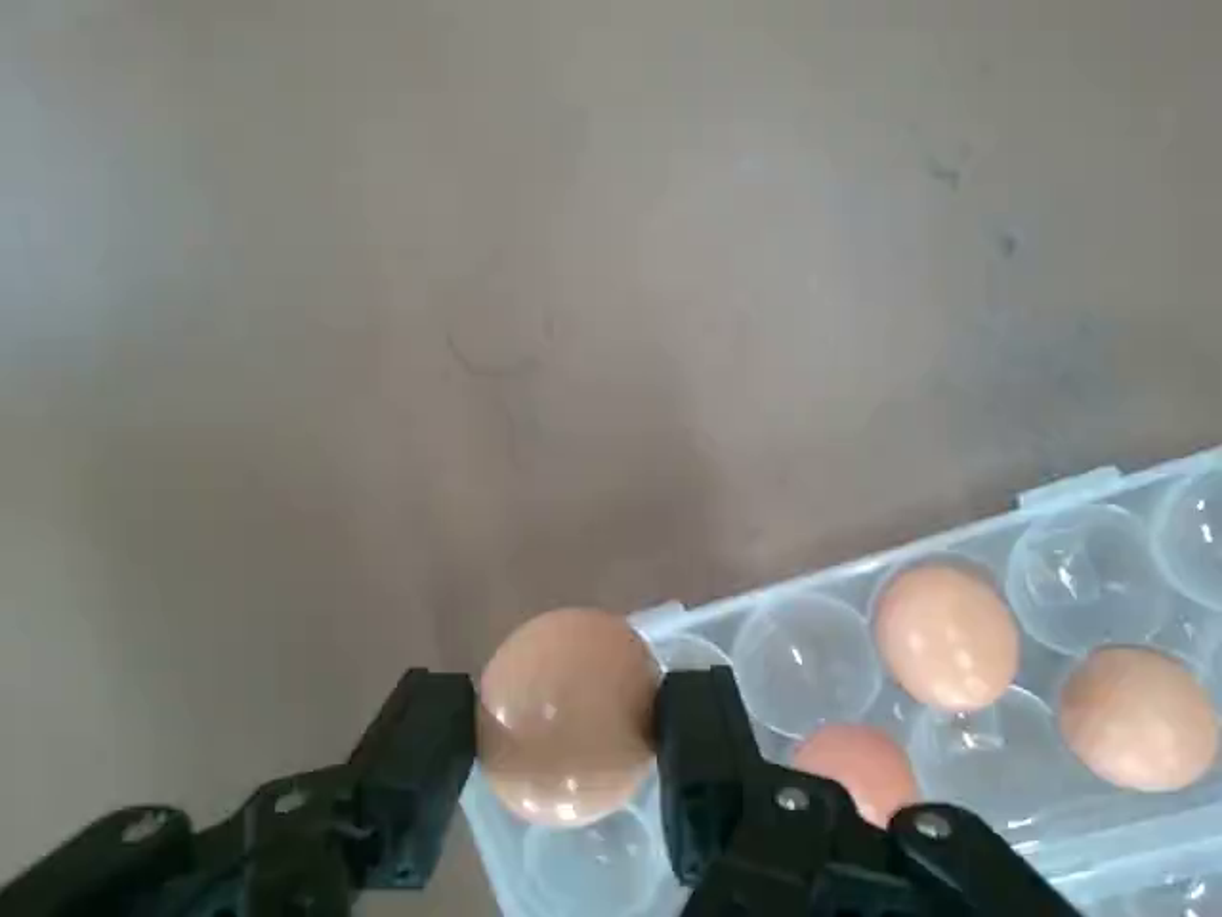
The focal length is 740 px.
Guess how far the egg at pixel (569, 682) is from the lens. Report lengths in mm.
Maybe 128mm.
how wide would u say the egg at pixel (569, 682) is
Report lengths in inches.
It measures about 1.2in.
